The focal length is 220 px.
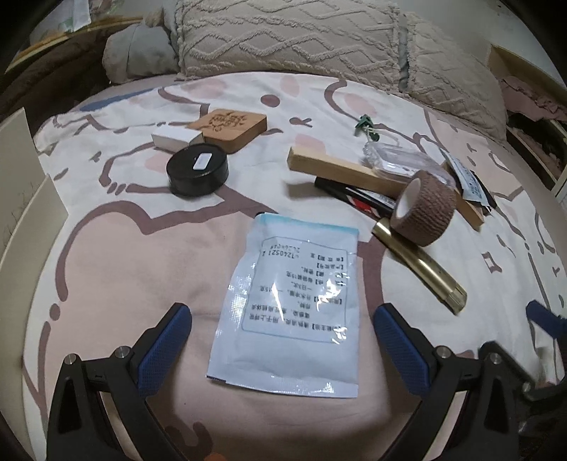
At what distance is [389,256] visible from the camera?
122 mm

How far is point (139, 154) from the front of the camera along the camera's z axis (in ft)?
0.577

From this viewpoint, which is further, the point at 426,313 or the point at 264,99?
the point at 264,99

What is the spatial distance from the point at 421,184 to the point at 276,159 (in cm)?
11.4

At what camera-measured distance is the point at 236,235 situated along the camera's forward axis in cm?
12.6

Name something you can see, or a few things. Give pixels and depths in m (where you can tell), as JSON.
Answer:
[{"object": "black round tin", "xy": [197, 171], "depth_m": 0.140}, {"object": "wooden coaster", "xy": [229, 129], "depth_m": 0.181}, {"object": "brown bandage roll", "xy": [425, 209], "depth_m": 0.096}, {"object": "pale blue medicine sachet", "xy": [289, 305], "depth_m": 0.095}, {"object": "gold lighter", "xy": [422, 266], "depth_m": 0.113}, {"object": "clear plastic packet", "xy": [400, 160]}]

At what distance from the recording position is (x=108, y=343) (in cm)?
7.9

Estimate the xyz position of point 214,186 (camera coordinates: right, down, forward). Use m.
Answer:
(-0.047, -0.041, 0.147)

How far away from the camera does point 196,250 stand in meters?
0.119

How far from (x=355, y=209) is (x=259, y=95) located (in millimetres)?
209

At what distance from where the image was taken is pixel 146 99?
0.767 feet

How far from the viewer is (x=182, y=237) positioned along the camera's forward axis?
0.406ft

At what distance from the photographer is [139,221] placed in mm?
129

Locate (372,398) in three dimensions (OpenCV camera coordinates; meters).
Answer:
(0.042, 0.071, 0.075)

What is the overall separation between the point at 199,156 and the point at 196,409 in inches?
6.39

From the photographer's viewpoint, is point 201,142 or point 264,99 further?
point 264,99

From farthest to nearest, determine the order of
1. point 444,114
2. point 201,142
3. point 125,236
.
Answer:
point 444,114
point 201,142
point 125,236

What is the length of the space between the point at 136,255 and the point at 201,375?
0.082 metres
